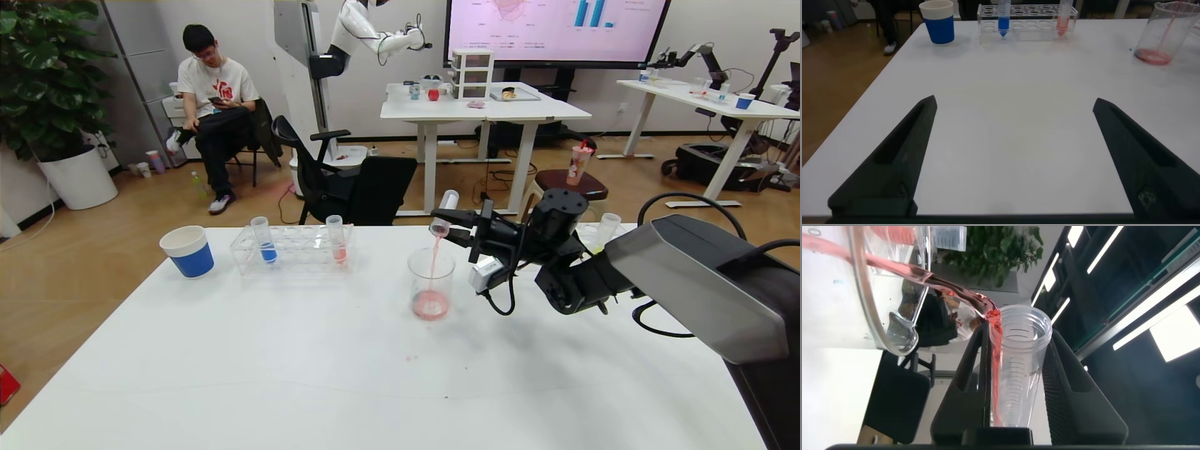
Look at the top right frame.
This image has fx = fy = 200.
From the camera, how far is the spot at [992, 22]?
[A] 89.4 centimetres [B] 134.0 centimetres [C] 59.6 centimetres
[C]
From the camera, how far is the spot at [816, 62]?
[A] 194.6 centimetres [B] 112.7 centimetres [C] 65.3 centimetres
[A]
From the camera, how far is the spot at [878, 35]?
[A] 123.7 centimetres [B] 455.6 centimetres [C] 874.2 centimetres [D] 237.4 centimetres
[D]
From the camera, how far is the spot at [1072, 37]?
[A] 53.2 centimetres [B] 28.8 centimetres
[A]
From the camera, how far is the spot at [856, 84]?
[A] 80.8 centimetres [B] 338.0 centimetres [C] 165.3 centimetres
[C]
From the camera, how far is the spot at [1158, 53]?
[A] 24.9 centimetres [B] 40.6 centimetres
[B]
